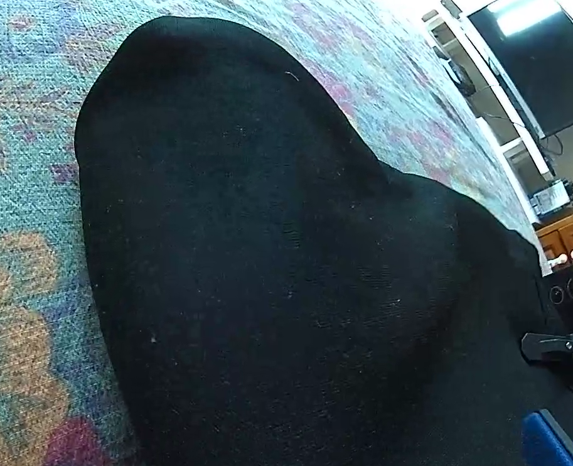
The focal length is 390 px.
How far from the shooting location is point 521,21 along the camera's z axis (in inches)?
58.97

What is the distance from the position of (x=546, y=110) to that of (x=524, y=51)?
35.8 cm

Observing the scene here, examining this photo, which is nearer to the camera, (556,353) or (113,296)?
(113,296)

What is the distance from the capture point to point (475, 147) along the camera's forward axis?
0.560 metres

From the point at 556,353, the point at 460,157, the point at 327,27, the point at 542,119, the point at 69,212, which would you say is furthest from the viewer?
the point at 542,119

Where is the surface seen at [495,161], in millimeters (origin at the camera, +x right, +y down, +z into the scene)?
(406, -160, 680)

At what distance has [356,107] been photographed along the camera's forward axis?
277 millimetres

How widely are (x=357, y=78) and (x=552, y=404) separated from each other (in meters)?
0.296

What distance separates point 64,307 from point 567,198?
72.06 inches

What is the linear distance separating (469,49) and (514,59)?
23.3 cm

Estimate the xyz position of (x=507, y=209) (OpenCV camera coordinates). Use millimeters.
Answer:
(340, -49, 531)

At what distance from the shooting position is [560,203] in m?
1.399

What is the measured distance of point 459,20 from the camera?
1.759 meters

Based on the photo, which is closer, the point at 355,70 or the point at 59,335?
the point at 59,335

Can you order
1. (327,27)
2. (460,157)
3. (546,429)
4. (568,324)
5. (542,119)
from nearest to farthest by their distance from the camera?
(546,429), (568,324), (327,27), (460,157), (542,119)

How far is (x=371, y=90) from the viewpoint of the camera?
323mm

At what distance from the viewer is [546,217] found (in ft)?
4.775

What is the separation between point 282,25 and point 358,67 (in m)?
0.096

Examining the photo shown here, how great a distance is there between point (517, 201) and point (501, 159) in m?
0.928

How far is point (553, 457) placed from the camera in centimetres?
6.4

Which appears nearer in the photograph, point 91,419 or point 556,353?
point 91,419

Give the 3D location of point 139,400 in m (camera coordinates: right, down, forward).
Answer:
(-0.035, 0.035, 0.076)

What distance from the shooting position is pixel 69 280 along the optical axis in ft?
0.306
